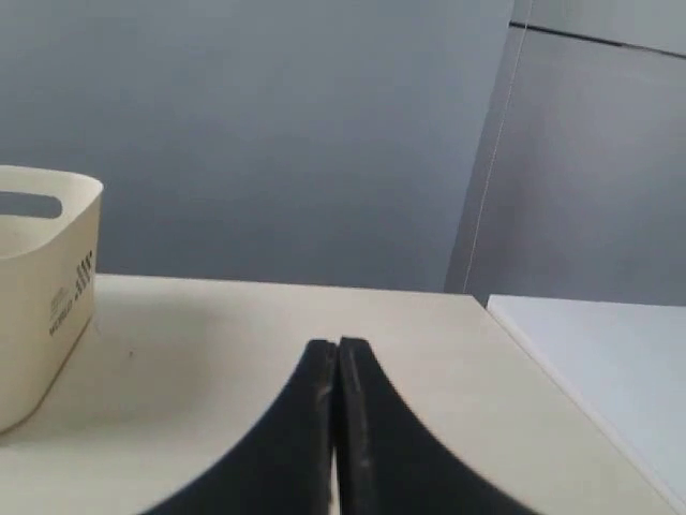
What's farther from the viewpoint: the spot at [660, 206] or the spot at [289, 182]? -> The spot at [660, 206].
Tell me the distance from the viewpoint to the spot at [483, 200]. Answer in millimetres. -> Approx. 1003 mm.
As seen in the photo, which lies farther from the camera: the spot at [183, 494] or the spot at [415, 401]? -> The spot at [415, 401].
